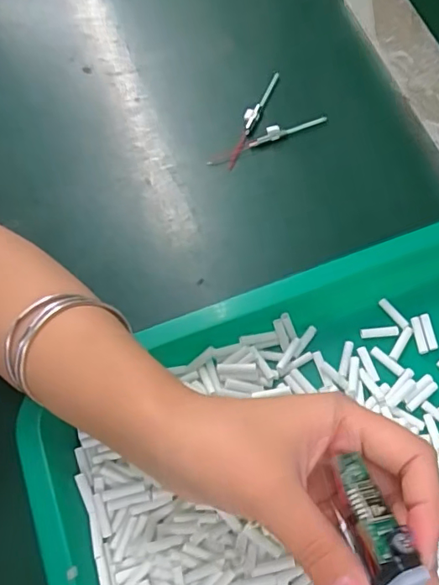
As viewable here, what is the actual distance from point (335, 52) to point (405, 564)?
0.376 metres

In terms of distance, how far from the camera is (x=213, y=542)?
25.5 centimetres

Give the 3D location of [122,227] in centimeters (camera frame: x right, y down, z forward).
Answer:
(-6.4, -4.3, 36.4)

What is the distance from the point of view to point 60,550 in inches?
9.92

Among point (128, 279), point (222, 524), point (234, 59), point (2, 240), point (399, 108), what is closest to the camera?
point (222, 524)

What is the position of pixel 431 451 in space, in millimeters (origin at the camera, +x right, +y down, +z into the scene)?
(81, 61, 185)

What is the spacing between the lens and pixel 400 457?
186 mm

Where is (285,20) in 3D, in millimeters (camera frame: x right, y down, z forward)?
(59, -232, 459)

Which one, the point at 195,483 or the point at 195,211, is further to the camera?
the point at 195,211

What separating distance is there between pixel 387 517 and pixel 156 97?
1.125ft

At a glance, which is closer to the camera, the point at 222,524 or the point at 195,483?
the point at 195,483

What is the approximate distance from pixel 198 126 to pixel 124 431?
0.254 m

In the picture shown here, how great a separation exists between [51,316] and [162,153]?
0.576 feet

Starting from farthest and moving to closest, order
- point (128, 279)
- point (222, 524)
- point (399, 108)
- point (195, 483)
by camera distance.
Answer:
1. point (399, 108)
2. point (128, 279)
3. point (222, 524)
4. point (195, 483)

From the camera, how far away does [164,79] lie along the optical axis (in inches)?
16.43

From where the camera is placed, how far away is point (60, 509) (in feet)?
0.877

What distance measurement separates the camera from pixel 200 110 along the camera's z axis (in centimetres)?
39.9

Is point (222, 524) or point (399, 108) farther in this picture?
point (399, 108)

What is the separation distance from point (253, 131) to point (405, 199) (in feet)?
0.395

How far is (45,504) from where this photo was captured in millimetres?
264

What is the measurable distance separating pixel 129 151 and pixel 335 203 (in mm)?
152

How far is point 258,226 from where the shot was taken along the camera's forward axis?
363 mm

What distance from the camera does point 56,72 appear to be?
17.00 inches
